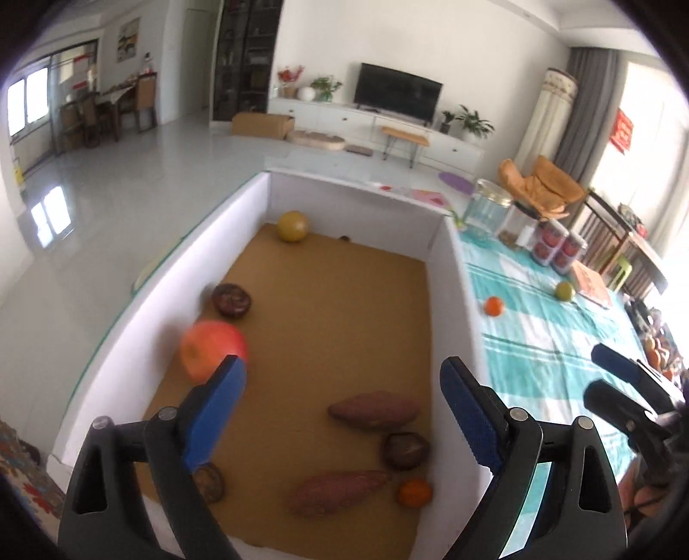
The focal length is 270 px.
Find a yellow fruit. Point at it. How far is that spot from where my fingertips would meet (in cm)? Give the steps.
Where the fingertips would meet: at (340, 354), depth: about 13.1 cm
Yellow fruit: at (293, 226), depth: about 39.2 cm
Forward = object depth - fingertip depth = 39.2 - 13.1 = 26.1 cm
Right of the fingertips: about -7.2 cm
Down from the fingertips: about -12.3 cm
Total distance = sqrt(forward^2 + right^2 + down^2) = sqrt(26.1^2 + (-7.2)^2 + (-12.3)^2) = 29.7 cm
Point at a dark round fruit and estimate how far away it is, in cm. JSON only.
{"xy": [406, 450], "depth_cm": 20.4}
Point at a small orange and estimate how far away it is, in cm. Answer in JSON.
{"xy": [414, 492], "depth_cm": 17.4}
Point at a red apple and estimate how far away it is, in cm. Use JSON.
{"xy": [213, 349], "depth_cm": 21.1}
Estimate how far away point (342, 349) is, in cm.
29.6
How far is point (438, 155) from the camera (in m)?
2.394
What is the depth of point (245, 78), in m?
2.156
